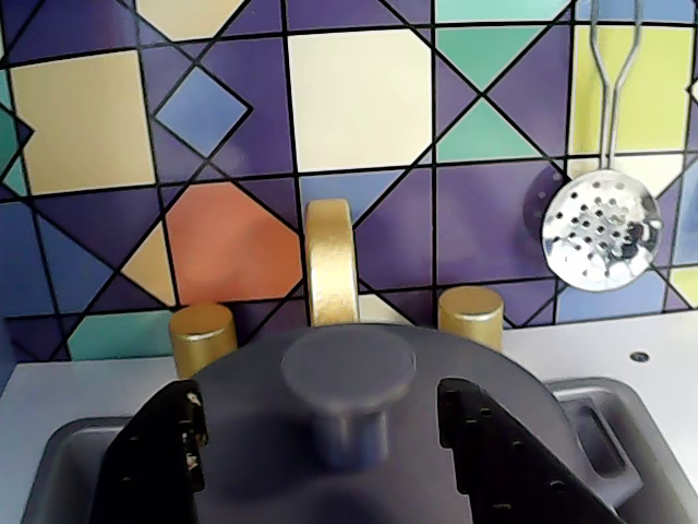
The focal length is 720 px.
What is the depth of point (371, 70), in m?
0.286
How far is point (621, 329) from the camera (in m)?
0.353
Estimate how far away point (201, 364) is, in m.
0.297
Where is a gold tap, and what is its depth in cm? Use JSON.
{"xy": [331, 262], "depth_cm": 25.6}
